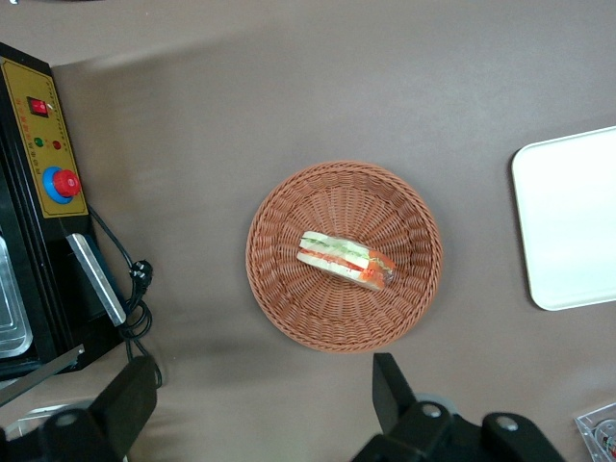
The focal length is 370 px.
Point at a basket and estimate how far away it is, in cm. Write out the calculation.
Location: (356, 201)
Endpoints: (246, 256), (441, 256)
Size in pixels = 441 - 246 = 195 px
True size ≈ 29.0 cm
Distance = focal length · true size / size in pixels = 370 · 29.0 / 195 = 55.0 cm
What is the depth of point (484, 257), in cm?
59.5
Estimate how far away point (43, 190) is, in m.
0.539
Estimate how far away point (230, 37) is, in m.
0.589
